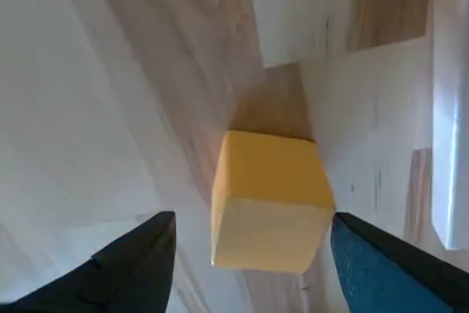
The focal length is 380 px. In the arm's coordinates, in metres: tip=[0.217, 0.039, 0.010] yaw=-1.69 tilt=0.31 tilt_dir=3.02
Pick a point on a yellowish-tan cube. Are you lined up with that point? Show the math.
Yellowish-tan cube: at (270, 202)
Where the gripper would land: (260, 231)
Error right in the image ~ 0.002 m
Error up in the image ~ 0.014 m
Image right, in the arm's axes = (cos(yaw), sin(yaw)) = (cos(-1.69), sin(-1.69)) = (-0.119, -0.993)
Image up, in the arm's axes = (-sin(yaw), cos(yaw)) = (0.993, -0.119)
Move = error right * image right + error up * image up = 0.002 * (-0.119, -0.993) + 0.014 * (0.993, -0.119) = (0.014, -0.004) m
New position = tip + move = (0.217, 0.039) + (0.014, -0.004) = (0.231, 0.035) m
Distance to move = sqrt(0.014**2 + (-0.004)**2) = 0.015 m
Lined up (within 0.02 m)? 0.015 < 0.02, so yes
